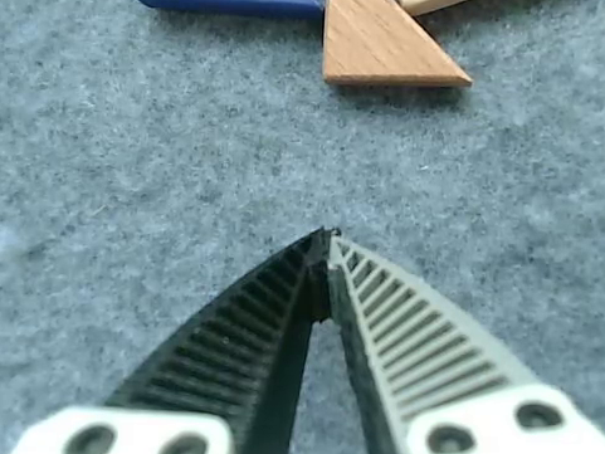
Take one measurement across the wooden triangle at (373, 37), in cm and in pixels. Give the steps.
True size ≈ 2.4 cm
Endpoints: (328, 83), (402, 9)
Size in the image = sqrt((402 - 328)^2 + (83 - 9)^2) = 105 px
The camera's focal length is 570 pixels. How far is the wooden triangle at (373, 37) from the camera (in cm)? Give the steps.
Depth = focal length * true size / size in the image = 570 * 2.4 / 105 = 13.0 cm
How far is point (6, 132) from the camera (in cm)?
15.0
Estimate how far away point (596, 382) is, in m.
0.126
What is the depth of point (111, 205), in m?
0.144
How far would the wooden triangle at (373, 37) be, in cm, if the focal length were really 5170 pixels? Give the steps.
Depth = focal length * true size / size in the image = 5170 * 2.4 / 105 = 118.2 cm
